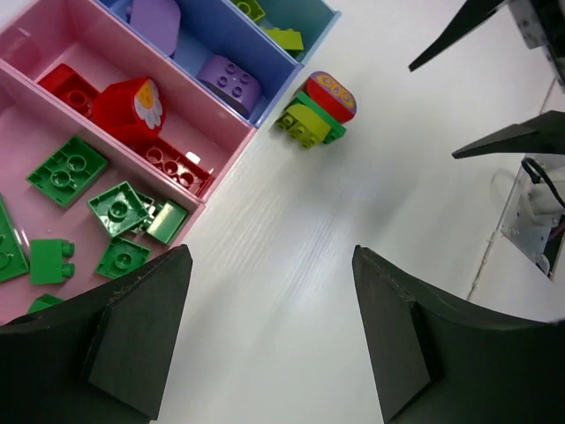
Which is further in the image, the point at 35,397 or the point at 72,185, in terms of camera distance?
the point at 72,185

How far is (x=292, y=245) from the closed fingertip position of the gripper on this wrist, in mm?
206

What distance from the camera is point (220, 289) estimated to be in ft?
1.052

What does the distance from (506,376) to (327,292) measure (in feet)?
1.038

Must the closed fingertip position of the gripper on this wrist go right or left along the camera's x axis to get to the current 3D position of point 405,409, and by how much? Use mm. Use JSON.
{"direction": "right", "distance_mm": 38}

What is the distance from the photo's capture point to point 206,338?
1.019 ft

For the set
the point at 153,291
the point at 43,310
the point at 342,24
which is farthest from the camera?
the point at 342,24

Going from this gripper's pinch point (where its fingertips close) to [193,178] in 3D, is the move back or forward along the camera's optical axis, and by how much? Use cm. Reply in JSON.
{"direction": "forward", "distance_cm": 15.3}

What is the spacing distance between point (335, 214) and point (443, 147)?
0.195m

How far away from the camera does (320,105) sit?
0.353m

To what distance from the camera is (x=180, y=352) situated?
0.301 metres

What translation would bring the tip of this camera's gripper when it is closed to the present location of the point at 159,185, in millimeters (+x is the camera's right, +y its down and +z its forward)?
(-88, -38, 110)

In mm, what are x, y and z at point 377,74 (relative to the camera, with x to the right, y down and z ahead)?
(113, -171, 427)

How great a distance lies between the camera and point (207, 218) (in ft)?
1.061

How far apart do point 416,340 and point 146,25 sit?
0.312m

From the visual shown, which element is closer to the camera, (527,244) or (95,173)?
(95,173)

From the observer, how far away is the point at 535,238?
504 millimetres

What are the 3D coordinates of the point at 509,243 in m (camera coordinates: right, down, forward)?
(0.316, 0.044, 0.484)

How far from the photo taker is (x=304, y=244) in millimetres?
360

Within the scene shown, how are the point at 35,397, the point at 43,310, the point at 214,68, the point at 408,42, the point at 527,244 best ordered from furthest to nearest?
the point at 527,244 > the point at 408,42 > the point at 214,68 > the point at 43,310 > the point at 35,397

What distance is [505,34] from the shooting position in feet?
1.778

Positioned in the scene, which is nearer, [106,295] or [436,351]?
[436,351]

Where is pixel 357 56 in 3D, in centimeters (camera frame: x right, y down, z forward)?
(8.8, -19.0, 41.8)

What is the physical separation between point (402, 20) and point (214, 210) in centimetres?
36.0

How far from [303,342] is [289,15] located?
33.0cm

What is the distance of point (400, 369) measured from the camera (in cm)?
9.2

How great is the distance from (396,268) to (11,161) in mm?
297
